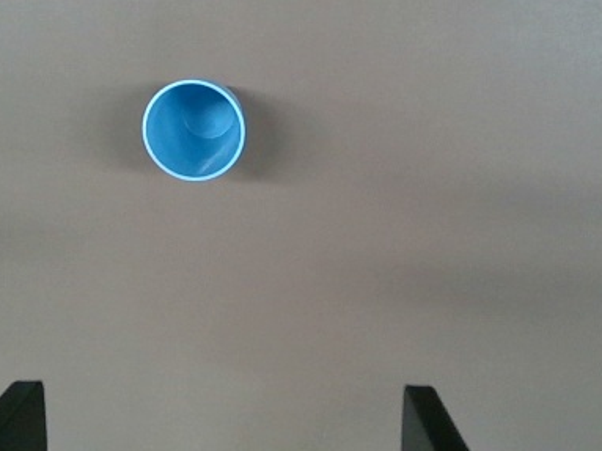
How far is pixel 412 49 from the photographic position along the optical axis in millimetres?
545

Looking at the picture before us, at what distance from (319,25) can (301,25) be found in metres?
0.017

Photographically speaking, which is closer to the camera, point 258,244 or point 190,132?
point 190,132

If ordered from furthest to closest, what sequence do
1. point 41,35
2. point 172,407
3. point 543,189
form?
point 172,407 > point 543,189 > point 41,35

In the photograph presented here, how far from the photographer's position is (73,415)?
0.649 meters

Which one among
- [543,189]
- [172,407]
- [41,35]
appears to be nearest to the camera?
[41,35]

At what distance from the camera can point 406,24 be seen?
537 millimetres

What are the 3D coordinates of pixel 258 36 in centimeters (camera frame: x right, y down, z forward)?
(-3.8, -17.0, 53.5)

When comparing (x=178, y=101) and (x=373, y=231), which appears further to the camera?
(x=373, y=231)

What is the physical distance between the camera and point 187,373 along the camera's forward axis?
25.13 inches

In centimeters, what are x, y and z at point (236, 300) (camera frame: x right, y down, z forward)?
(-6.5, 7.5, 61.5)

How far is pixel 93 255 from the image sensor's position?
23.41 inches

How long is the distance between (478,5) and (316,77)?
0.157 metres

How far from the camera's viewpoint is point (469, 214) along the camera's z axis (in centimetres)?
59.6

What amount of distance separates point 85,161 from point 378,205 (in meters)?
0.282

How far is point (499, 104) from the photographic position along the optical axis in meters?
0.563

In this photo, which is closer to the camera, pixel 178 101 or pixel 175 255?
pixel 178 101

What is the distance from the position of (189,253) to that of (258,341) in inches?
4.59

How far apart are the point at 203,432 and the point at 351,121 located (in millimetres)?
364

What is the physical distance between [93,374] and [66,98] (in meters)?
0.287

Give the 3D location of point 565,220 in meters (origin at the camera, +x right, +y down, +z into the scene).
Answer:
(0.255, -0.006, 0.602)

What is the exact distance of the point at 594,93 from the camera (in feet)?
1.847

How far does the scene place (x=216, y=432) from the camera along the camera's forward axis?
66.2 cm
